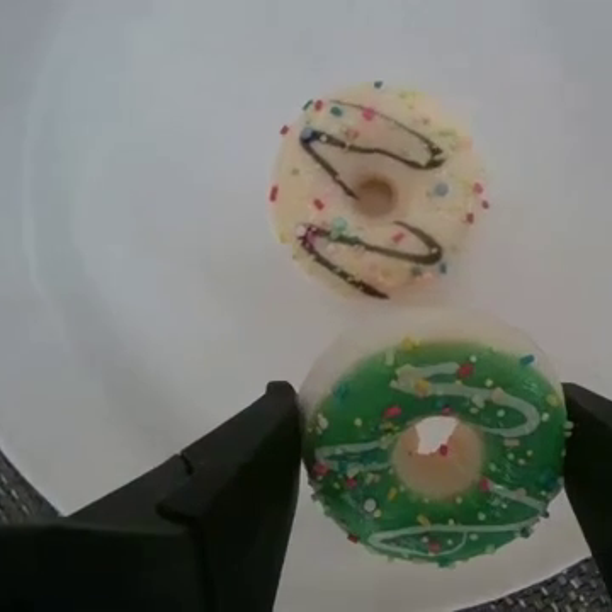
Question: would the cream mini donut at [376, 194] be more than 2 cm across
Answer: Yes

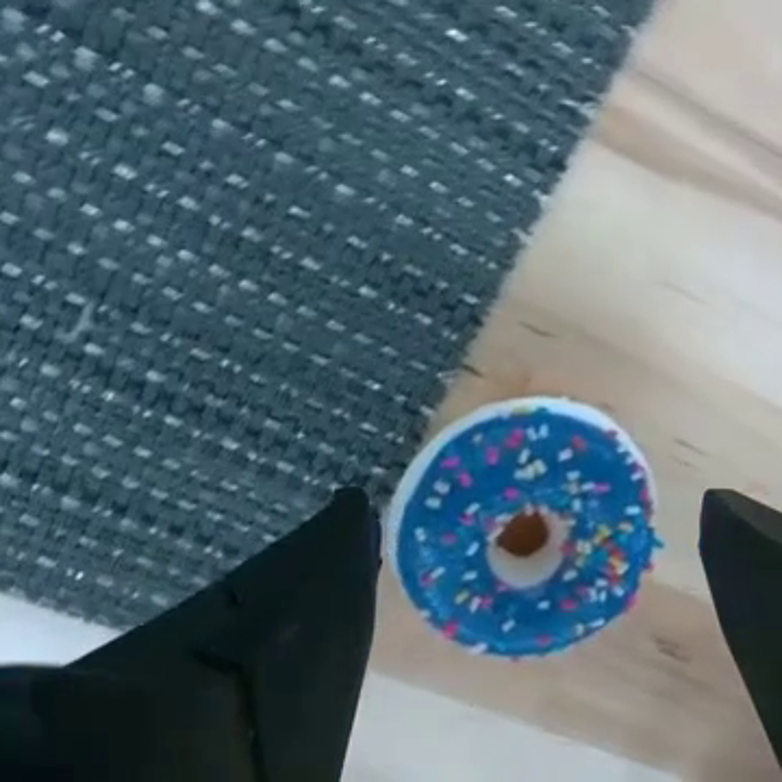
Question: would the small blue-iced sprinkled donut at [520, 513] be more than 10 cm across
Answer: No

